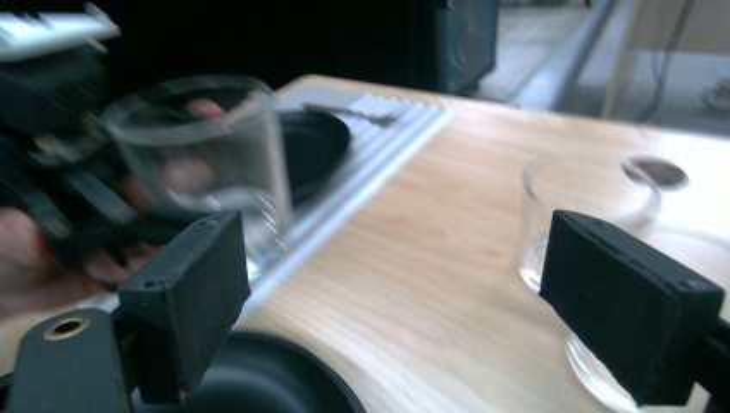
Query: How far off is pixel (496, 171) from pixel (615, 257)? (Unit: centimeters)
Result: That's roughly 33.9 cm.
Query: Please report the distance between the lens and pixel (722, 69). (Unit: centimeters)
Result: 173.8 cm, roughly.
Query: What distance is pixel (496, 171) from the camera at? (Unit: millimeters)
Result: That's 391 mm.
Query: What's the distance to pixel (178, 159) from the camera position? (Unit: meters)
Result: The camera is 0.171 m from pixel (178, 159).
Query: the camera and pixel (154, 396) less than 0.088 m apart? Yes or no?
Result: Yes
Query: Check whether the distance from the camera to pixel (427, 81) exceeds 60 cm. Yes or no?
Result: Yes
